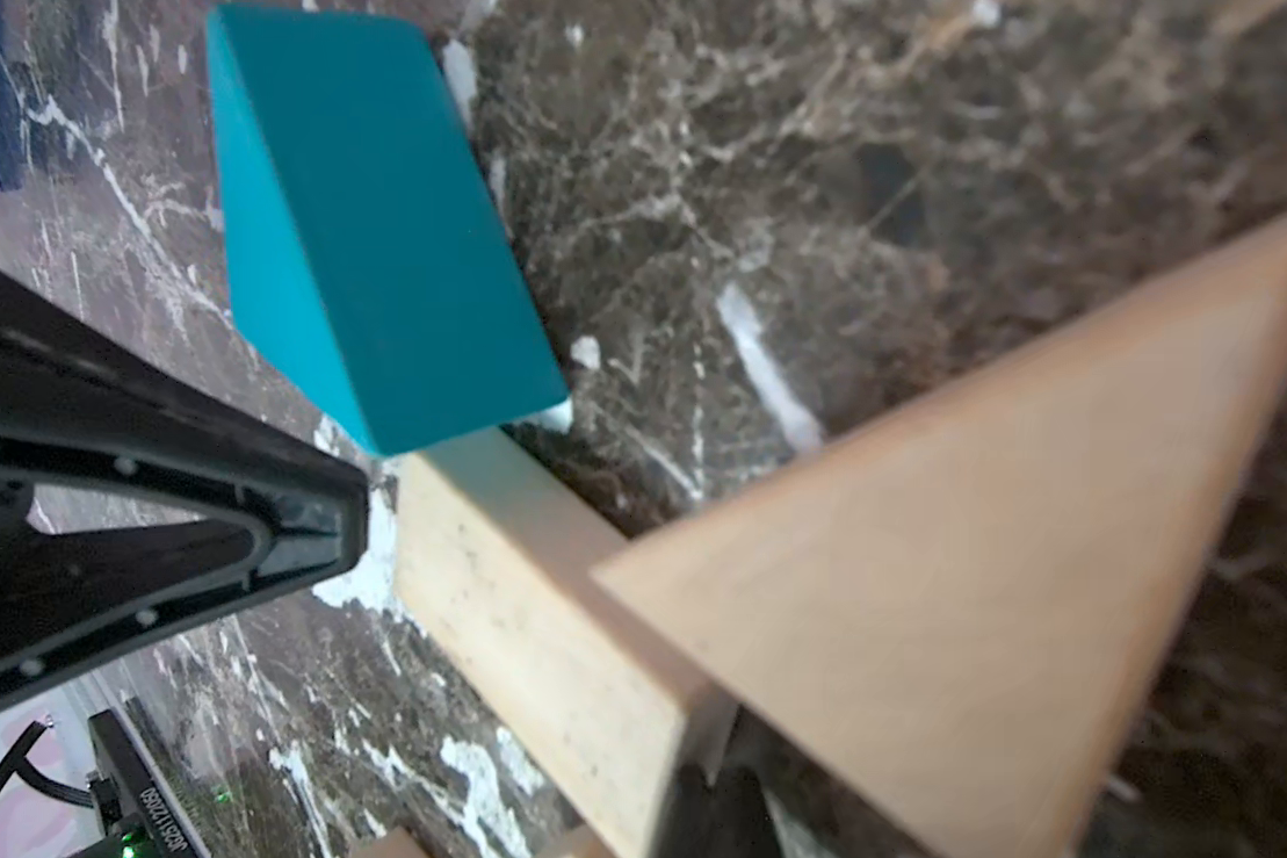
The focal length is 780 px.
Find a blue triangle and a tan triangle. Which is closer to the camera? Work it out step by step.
Blue triangle: pixel (382, 301), depth ≈ 9.6 cm
Tan triangle: pixel (939, 596), depth ≈ 4.5 cm
Depths: 4.5 < 9.6
Answer: tan triangle
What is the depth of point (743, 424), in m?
0.092
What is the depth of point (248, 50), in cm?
9.6
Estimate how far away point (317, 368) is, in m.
0.095
